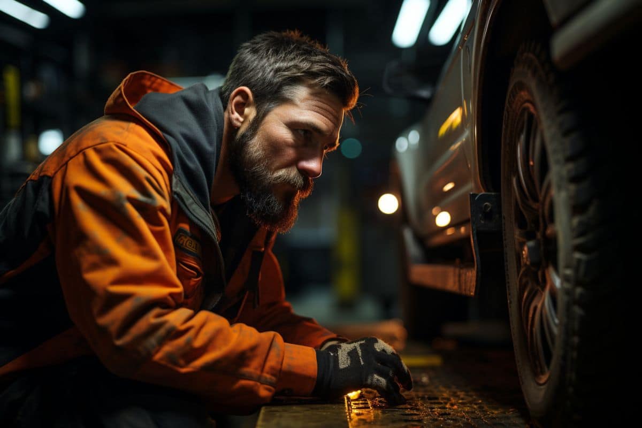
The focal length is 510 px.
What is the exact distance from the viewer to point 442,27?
8.60 ft

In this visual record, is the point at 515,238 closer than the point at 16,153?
Yes

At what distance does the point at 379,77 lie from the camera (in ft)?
30.1

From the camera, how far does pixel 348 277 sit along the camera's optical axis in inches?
419

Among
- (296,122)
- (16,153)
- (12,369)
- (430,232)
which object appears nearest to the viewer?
(12,369)

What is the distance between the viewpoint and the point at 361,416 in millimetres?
1324

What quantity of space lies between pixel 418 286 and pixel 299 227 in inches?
620

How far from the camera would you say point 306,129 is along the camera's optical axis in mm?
1648

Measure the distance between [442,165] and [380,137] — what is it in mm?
7481

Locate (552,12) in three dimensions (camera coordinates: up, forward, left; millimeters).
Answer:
(352, 886, -405)

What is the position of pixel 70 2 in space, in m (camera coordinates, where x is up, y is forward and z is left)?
(1.69, 4.04, 2.00)

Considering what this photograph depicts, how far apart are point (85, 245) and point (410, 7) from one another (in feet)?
8.51

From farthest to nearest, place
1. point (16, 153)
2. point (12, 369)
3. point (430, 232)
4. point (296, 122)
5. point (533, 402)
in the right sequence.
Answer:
point (16, 153), point (430, 232), point (296, 122), point (12, 369), point (533, 402)

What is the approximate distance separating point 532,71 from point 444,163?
1.01 metres

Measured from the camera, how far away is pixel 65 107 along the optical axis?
579cm

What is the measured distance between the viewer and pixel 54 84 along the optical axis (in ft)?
19.9

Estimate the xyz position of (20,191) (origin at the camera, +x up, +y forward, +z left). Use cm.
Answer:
(6, 137, 81)

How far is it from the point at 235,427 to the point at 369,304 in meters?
9.68

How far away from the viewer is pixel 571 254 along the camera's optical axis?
35.5 inches

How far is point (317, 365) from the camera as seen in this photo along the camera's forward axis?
135 centimetres

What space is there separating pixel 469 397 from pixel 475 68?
1.03m

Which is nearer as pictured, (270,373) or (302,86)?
(270,373)

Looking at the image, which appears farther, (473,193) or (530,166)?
(473,193)
